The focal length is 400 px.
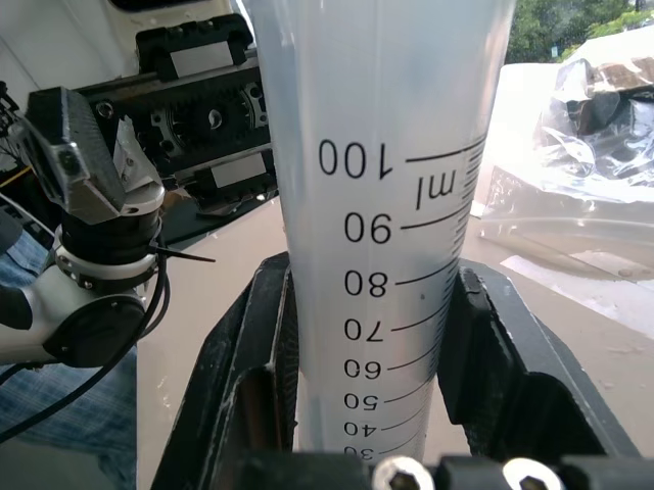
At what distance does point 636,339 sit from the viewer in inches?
9.63

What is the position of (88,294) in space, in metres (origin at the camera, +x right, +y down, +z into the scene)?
(-0.155, 0.033, 0.269)

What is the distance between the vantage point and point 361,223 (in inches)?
2.37

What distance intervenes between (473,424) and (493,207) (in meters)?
0.346

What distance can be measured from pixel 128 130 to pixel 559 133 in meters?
0.373

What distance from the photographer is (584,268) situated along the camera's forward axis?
30.0cm

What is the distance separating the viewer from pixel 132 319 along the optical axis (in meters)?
0.290

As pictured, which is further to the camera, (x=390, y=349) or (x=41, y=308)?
(x=41, y=308)

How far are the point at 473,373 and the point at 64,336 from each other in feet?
0.930

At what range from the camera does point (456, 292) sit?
0.246 feet

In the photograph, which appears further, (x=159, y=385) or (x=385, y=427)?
(x=159, y=385)

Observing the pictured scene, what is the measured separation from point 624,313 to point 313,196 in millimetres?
286

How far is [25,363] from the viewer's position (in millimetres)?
278

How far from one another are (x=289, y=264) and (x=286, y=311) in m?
0.011

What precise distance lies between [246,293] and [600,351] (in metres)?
0.263

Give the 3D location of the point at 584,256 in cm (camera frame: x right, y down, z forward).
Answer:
(20.2, 0.9, 30.7)

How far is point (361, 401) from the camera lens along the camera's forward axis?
0.080 metres

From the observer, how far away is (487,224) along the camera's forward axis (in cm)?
37.8

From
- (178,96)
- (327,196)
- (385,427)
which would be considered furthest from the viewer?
(178,96)

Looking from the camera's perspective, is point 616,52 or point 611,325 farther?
point 616,52

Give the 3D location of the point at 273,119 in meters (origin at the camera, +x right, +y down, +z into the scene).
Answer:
(-0.007, -0.019, 0.062)

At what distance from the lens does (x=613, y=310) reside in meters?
0.265

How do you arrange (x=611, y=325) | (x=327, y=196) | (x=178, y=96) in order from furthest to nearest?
(x=611, y=325) > (x=178, y=96) > (x=327, y=196)
